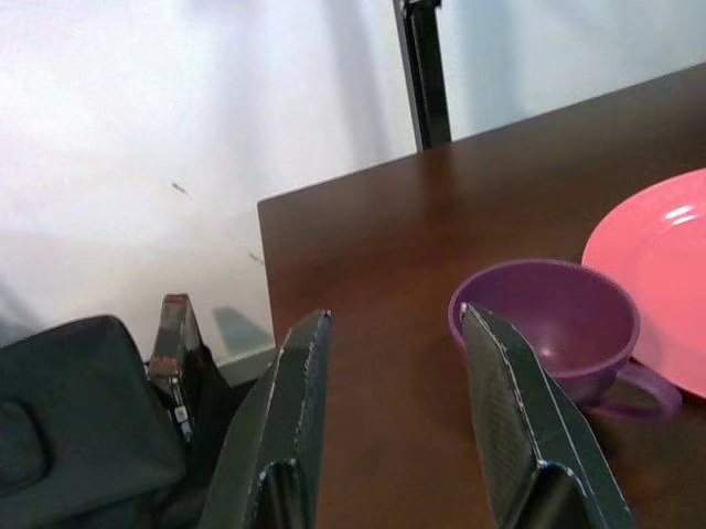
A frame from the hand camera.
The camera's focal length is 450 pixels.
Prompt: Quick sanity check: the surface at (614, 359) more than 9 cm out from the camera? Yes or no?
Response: Yes

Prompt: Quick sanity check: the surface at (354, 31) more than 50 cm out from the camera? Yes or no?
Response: Yes

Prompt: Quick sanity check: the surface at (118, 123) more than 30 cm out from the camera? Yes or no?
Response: Yes

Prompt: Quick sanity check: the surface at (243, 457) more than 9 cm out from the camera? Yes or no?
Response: No

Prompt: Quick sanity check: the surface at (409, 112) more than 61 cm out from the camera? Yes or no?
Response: Yes

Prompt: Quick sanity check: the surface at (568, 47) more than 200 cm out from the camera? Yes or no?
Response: No

